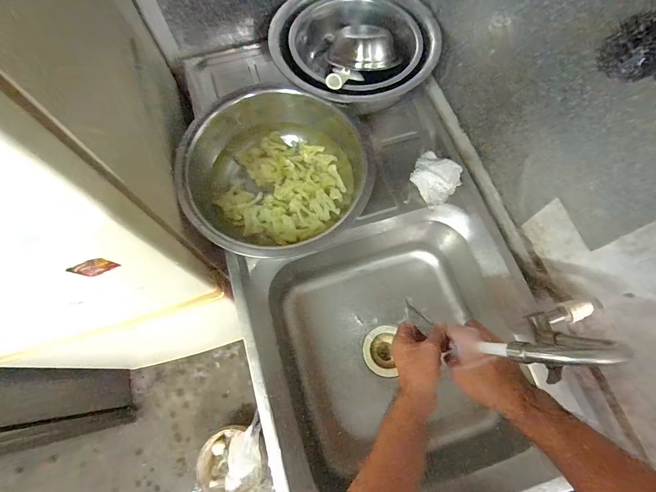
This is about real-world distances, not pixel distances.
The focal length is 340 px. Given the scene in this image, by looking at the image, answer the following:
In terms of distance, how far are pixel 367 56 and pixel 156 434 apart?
135.5cm

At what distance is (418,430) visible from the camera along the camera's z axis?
40.8 cm

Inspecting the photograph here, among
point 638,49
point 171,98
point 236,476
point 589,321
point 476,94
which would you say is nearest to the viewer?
point 638,49

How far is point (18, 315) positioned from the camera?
0.701 meters

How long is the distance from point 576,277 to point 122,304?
106.2 centimetres

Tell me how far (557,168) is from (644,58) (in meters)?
0.177

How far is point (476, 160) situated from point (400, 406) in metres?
0.522

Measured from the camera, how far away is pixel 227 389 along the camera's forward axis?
4.437 feet

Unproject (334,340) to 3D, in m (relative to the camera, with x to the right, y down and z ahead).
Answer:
(0.015, 0.211, 0.754)

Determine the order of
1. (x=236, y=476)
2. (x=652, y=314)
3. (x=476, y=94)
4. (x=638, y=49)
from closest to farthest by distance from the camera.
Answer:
(x=638, y=49) < (x=652, y=314) < (x=476, y=94) < (x=236, y=476)

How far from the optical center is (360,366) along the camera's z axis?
0.736 m

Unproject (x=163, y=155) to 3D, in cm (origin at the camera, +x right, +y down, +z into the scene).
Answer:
(-27.5, -15.1, 56.3)

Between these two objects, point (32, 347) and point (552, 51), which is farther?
point (32, 347)

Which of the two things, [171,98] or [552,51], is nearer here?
[552,51]

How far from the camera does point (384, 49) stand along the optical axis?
2.340ft

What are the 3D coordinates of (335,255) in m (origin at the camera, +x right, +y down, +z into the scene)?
(0.017, 0.022, 0.781)

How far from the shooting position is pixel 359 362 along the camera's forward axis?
0.738 metres

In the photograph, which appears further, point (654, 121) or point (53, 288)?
point (53, 288)

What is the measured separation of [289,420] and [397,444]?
22.1 centimetres

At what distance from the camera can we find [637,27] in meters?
0.325

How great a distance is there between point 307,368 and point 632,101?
0.655 metres

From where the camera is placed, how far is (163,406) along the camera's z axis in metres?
1.228

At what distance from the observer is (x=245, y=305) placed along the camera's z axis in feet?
1.940
